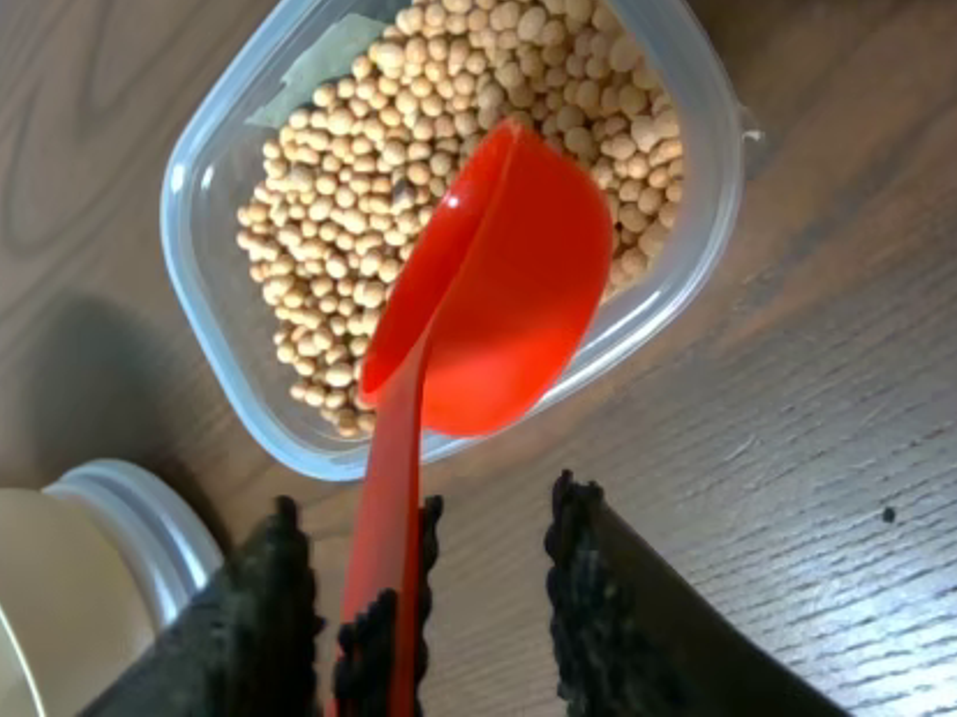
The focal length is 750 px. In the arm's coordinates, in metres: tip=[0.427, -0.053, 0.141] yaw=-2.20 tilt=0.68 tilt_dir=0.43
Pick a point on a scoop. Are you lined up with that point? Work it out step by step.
Scoop: pixel (498, 290)
Where the gripper would land, going straight down: (707, 369)
Error right in the picture ≈ -0.012 m
Error up in the picture ≈ 0.032 m
Picture right, in the arm's axes = (cos(yaw), sin(yaw)) = (cos(-2.20), sin(-2.20)) = (-0.589, -0.808)
Picture up, in the arm's axes = (-sin(yaw), cos(yaw)) = (0.808, -0.589)
Move = error right · picture right + error up · picture up = -0.012 · (-0.589, -0.808) + 0.032 · (0.808, -0.589) = (0.033, -0.009) m
Goal = tip + move = (0.427, -0.053) + (0.033, -0.009) = (0.460, -0.062) m
Distance to move = √(0.033² + (-0.009)²) = 0.034 m
Lined up (within 0.02 m)? 0.034 ≥ 0.02, so no
